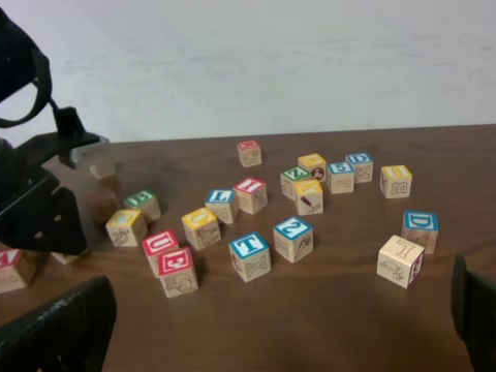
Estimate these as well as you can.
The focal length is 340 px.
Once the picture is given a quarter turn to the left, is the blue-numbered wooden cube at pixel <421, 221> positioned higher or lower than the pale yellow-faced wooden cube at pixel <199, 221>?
Higher
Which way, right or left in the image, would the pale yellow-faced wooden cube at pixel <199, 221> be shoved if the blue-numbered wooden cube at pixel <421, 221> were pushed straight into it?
Left
